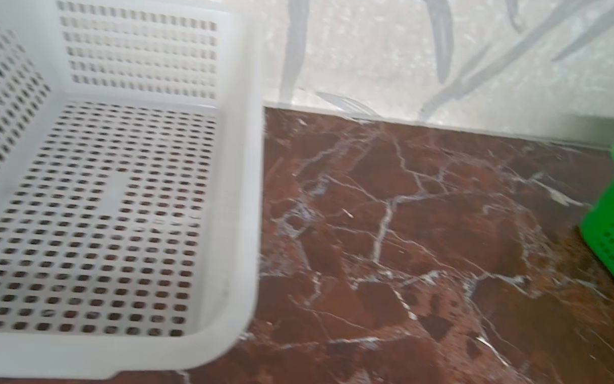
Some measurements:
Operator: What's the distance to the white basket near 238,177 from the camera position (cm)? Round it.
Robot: 23 centimetres
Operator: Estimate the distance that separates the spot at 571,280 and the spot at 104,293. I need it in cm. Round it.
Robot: 44 centimetres
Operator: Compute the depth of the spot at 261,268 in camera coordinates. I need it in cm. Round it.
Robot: 30 centimetres
